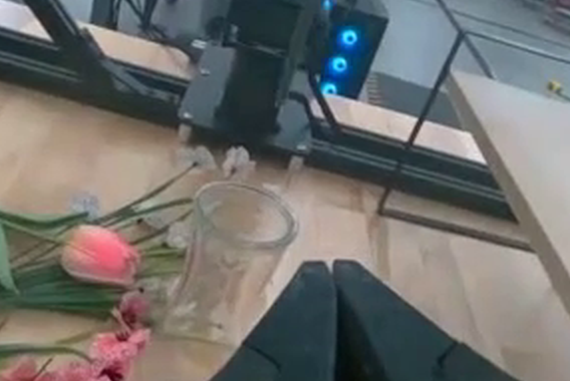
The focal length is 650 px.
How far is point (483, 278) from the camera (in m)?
0.545
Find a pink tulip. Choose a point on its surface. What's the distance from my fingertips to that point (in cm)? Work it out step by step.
Where the fingertips would meet: pixel (334, 299), depth ≈ 10.9 cm
Pink tulip: pixel (98, 256), depth ≈ 38.6 cm
Ahead = object depth − fingertip depth = 38.6 − 10.9 = 27.7 cm
Right of the fingertips ≈ -11.4 cm
Down from the fingertips ≈ 2.1 cm
Total distance = √(ahead² + right² + down²) = √(27.7² + (-11.4)² + 2.1²) = 30.0 cm
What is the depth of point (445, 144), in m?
0.715
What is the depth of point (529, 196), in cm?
35.6
